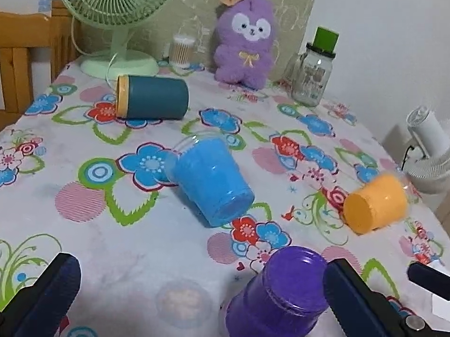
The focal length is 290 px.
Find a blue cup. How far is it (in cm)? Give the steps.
Location: (211, 181)
Edges: (190, 145), (232, 220)
Size in pixels = sqrt((232 - 190)**2 + (220 - 145)**2) = 86 px
Actual size ~ 8.7 cm
Depth = focal length * actual size / size in pixels = 290 * 8.7 / 86 = 29.3 cm
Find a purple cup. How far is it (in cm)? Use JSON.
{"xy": [275, 302], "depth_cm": 16.0}
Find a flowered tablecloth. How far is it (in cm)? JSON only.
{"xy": [121, 235], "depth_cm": 26.7}
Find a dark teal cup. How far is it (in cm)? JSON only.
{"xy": [154, 98], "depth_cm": 41.9}
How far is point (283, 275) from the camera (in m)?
0.170
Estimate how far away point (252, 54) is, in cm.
60.0
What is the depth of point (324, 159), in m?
0.458
